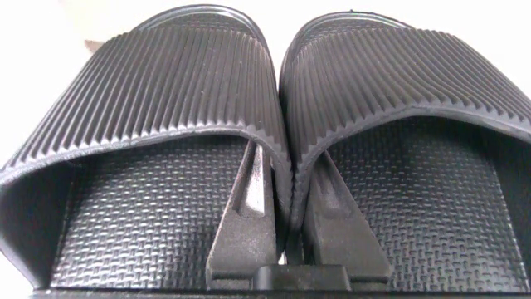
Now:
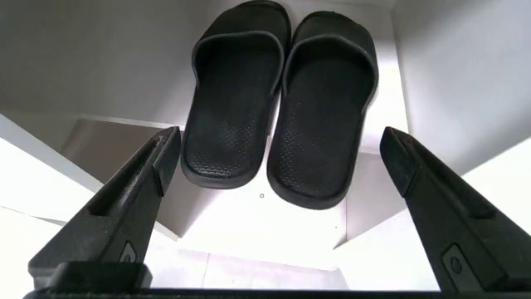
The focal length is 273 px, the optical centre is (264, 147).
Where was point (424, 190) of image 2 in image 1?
on the gripper
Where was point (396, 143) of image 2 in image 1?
on the gripper
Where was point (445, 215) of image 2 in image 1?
on the gripper
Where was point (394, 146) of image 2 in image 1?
on the gripper
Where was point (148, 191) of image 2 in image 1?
on the gripper
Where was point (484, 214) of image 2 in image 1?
on the gripper
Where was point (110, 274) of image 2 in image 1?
on the gripper
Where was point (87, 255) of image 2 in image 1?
on the gripper
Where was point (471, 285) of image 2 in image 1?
on the gripper
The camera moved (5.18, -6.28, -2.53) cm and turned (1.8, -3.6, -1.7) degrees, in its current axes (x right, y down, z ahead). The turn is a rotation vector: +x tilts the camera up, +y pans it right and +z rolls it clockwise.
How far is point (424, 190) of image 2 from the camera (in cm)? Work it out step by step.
Same point in image 1: it moves with the camera, so can't triangulate
Depth by eye: about 9.5 cm
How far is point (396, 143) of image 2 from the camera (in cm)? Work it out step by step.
Same point in image 1: it moves with the camera, so can't triangulate
Depth by eye: about 11.3 cm
